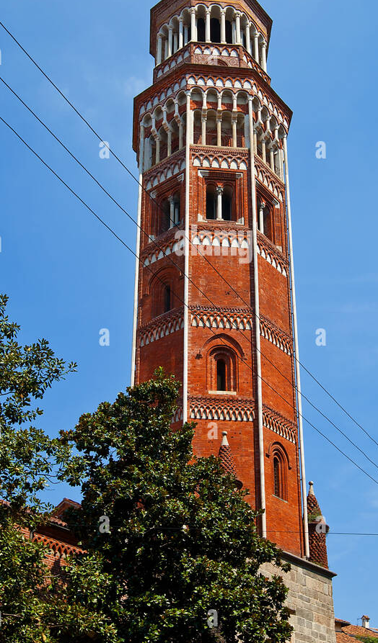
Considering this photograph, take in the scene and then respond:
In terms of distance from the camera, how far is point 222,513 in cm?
1872

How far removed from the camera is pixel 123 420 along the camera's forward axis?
19533 mm

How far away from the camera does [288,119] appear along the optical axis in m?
36.5

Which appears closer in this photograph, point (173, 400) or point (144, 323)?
point (173, 400)

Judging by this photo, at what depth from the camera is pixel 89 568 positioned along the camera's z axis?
54.2 ft

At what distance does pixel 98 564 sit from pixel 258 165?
65.1ft

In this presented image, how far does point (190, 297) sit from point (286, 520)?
318 inches

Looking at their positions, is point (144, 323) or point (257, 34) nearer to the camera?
point (144, 323)

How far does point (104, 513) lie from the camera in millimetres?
18445

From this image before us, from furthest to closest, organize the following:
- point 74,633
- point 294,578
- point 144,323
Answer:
point 144,323
point 294,578
point 74,633

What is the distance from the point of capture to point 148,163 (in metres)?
34.2

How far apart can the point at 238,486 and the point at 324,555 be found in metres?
9.06

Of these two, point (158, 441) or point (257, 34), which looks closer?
point (158, 441)

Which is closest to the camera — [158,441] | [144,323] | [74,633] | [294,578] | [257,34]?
[74,633]

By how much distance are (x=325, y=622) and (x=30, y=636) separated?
1478 cm

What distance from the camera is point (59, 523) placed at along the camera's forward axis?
22.6 meters

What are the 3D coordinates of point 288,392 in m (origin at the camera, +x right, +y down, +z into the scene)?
(3.51, 2.50, 30.16)

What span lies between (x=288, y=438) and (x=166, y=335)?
5411mm

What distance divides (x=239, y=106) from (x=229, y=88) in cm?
84

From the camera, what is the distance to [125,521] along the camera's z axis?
1806cm

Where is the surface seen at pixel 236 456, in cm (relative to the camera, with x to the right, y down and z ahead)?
(152, 425, 2724)

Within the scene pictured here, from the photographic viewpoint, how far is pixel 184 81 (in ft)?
111

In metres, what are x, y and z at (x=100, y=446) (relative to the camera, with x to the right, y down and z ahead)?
(-1.96, 2.78, 19.28)
